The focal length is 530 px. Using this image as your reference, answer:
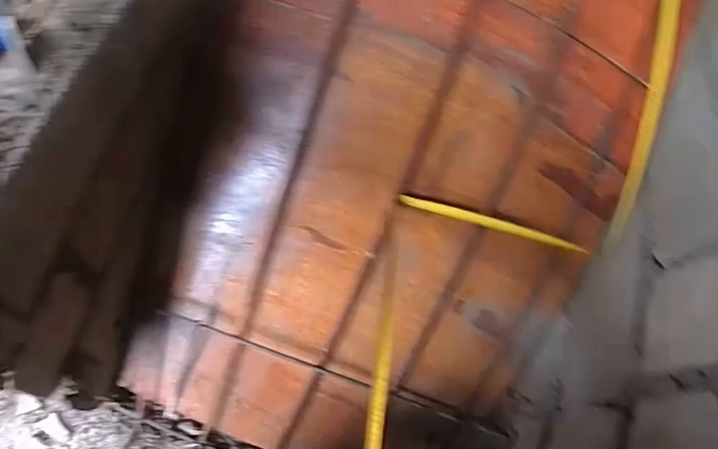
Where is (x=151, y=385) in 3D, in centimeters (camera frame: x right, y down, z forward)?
(-50.0, 38.0, 114.8)

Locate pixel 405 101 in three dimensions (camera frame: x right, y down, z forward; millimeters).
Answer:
(89, -224, 933)

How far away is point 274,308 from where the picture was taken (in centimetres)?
107.0

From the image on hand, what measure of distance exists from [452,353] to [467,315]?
94 millimetres

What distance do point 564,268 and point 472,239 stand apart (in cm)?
19.7

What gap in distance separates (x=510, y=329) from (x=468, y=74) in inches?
20.06

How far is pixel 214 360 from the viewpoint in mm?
1075

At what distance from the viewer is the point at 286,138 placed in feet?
3.216

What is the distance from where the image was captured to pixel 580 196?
38.95 inches

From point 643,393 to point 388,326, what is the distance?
0.426 metres

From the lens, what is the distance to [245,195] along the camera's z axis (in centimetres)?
102.0

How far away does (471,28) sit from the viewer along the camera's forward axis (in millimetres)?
897

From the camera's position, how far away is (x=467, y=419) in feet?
3.709

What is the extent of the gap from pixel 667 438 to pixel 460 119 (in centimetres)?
63.1

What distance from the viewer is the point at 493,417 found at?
1.088 meters

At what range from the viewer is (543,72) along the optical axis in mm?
920

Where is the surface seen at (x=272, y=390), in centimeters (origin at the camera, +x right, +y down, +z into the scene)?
(-19.0, 36.8, 110.9)
